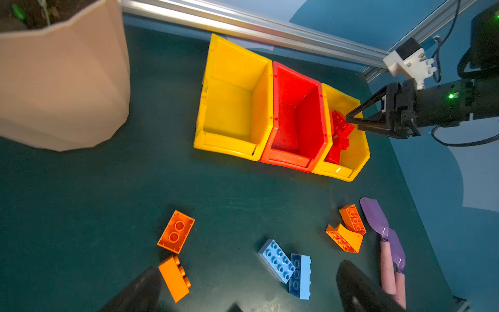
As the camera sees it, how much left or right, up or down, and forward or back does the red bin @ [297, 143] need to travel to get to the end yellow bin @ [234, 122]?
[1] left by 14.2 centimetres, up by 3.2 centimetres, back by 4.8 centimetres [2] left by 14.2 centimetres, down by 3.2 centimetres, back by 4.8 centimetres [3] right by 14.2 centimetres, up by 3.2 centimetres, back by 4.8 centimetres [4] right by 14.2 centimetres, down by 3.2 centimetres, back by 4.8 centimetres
1
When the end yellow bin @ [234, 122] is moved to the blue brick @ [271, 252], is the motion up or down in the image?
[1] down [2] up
1
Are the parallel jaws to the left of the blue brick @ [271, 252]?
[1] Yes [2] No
1
